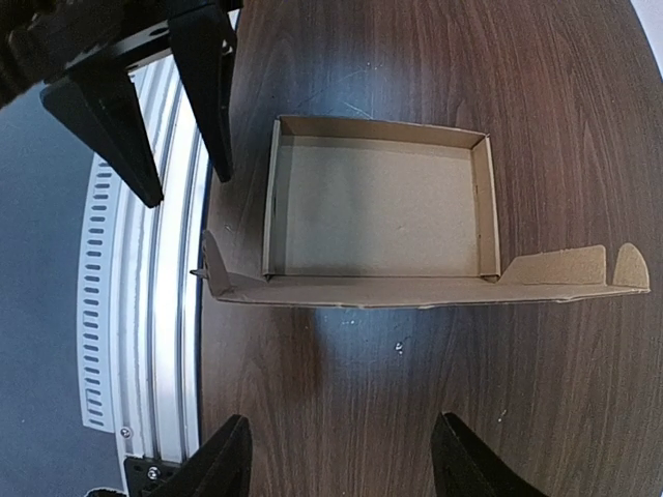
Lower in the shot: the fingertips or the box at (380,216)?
The fingertips
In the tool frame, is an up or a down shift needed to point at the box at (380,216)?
Down
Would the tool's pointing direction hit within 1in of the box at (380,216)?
No
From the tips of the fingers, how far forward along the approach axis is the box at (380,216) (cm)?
Roughly 23.6cm
